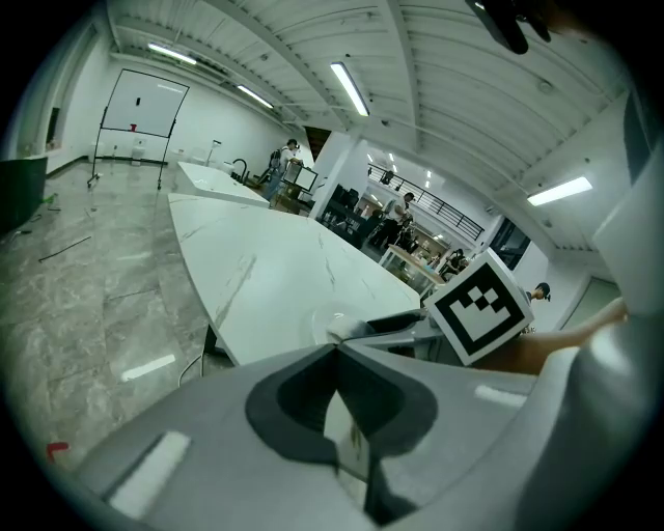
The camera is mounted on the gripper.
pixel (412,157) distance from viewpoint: 9.3 feet.
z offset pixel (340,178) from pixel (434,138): 6.0 feet.
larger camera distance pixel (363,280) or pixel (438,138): Pixel (438,138).
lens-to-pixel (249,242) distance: 1.1 feet.
